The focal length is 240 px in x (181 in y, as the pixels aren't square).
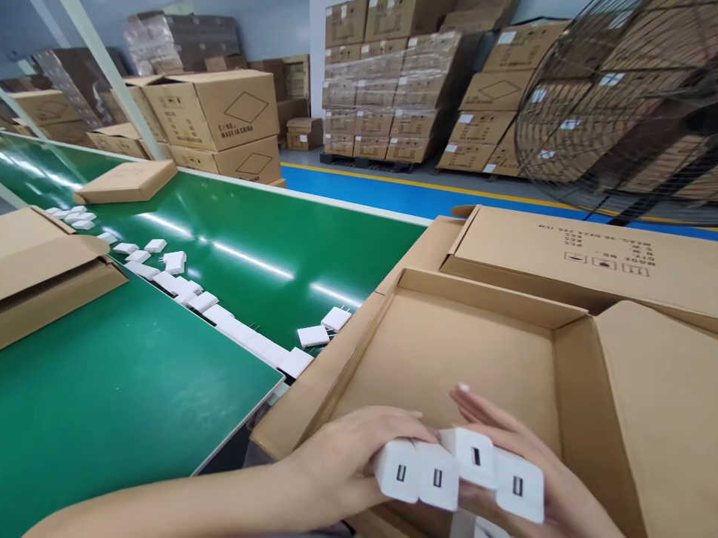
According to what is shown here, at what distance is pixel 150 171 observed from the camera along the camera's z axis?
30.12 inches

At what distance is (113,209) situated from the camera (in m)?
0.753

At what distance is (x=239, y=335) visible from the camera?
0.362m

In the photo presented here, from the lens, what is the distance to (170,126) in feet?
2.760

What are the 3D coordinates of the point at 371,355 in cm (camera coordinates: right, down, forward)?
(1.5, 17.4, 37.8)

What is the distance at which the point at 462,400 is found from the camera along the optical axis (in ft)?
0.777

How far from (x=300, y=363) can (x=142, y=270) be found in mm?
460

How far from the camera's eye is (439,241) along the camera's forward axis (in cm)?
62.5

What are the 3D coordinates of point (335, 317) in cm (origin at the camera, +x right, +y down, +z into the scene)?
(-4.3, 11.3, 42.1)

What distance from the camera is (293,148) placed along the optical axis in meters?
3.174

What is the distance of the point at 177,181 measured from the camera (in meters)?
1.005

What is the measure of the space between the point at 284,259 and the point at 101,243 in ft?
3.522

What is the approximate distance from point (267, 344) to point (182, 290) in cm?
24.6

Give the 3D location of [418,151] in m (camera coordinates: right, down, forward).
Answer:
(0.495, -1.397, 2.387)

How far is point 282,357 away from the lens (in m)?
0.348

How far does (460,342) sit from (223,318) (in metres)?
0.390
